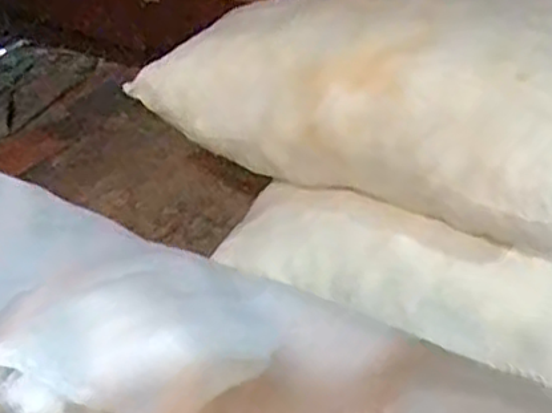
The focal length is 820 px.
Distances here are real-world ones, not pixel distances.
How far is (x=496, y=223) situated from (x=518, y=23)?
264 millimetres

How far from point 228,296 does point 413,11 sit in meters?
0.77

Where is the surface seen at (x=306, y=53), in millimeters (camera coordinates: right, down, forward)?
(39, -194, 1040)

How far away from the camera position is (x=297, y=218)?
1.02m

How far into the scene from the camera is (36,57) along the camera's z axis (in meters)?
1.84

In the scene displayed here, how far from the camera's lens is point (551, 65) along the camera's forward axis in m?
0.98

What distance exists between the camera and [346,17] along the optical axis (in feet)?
3.47

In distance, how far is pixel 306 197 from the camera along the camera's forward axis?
1.02m

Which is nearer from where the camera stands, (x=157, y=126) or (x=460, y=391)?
(x=460, y=391)

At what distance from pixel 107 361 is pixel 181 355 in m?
0.03

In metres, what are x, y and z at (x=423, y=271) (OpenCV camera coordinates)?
(0.172, 0.076, 0.960)

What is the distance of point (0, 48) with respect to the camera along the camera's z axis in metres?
1.88

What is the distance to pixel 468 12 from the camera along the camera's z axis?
1.03 meters

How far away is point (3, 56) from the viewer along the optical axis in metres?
1.88

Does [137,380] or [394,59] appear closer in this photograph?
[137,380]

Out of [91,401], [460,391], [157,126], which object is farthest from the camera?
[157,126]

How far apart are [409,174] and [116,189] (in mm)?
684

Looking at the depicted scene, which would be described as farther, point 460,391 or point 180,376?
point 180,376

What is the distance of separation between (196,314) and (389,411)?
0.11 metres

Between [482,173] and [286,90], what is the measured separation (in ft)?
0.89

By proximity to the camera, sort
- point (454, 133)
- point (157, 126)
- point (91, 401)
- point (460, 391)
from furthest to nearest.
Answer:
point (157, 126) > point (454, 133) > point (91, 401) > point (460, 391)

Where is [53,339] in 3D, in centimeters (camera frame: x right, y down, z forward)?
(-8.7, 5.2, 31.9)

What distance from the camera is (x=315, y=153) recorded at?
1.01m
